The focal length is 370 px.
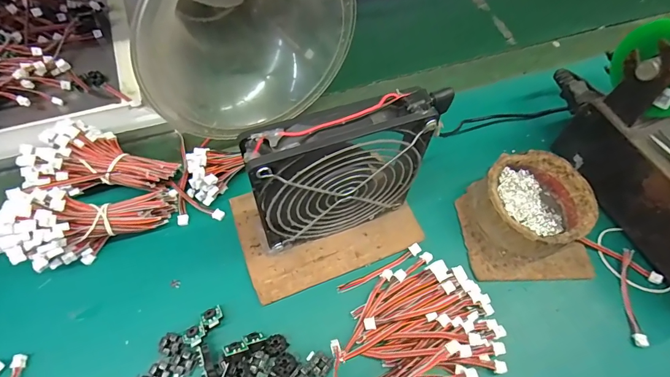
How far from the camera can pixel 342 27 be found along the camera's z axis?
313mm

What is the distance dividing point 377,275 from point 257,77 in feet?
0.688

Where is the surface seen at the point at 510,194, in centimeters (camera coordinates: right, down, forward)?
(15.5, 0.6, 32.2)

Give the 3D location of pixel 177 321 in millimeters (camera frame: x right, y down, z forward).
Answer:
(-115, 97, 269)

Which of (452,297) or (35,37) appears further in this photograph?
(35,37)

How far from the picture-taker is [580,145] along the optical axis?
33.2 cm

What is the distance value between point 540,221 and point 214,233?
0.903ft

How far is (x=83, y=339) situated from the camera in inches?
10.28

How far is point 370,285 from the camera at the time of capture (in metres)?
0.286

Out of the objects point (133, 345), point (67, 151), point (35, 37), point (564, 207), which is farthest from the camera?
point (35, 37)

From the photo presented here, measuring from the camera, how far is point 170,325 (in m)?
0.267

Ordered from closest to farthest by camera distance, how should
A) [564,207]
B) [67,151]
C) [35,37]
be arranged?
[67,151]
[564,207]
[35,37]

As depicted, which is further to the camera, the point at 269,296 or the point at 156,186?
the point at 156,186

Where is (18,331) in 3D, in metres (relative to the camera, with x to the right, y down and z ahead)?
(-0.225, 0.102, 0.264)

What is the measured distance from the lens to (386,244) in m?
0.304

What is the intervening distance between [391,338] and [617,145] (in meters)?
0.243

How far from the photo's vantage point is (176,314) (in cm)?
27.1

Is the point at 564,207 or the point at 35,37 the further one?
the point at 35,37

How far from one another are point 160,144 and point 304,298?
0.673 ft

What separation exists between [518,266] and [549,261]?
0.028 metres

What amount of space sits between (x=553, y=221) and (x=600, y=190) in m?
0.057

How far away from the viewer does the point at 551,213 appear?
12.75 inches

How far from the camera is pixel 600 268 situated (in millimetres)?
306
